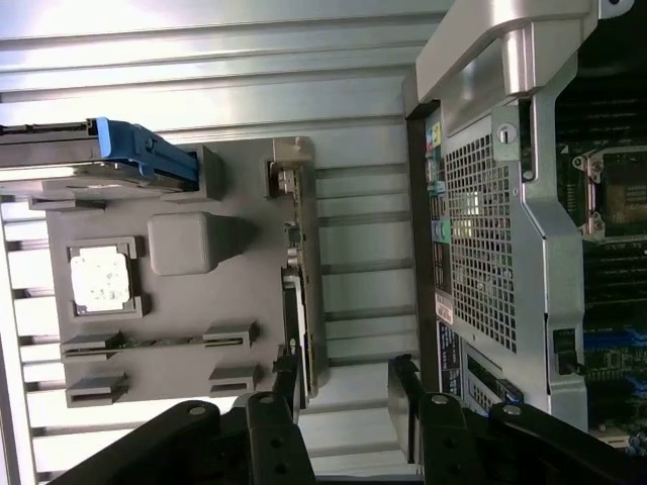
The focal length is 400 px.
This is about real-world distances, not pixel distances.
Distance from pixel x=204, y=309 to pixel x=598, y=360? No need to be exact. 33 centimetres
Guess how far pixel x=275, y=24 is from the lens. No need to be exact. 32 centimetres
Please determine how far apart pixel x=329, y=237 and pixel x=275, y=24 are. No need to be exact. 18 centimetres
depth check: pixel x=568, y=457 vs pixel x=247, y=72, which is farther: pixel x=247, y=72
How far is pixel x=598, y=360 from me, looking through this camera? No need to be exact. 32 centimetres
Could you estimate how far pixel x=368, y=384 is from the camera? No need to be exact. 34 centimetres
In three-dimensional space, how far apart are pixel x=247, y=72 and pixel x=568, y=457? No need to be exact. 32 centimetres
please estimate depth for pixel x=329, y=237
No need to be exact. 33 centimetres
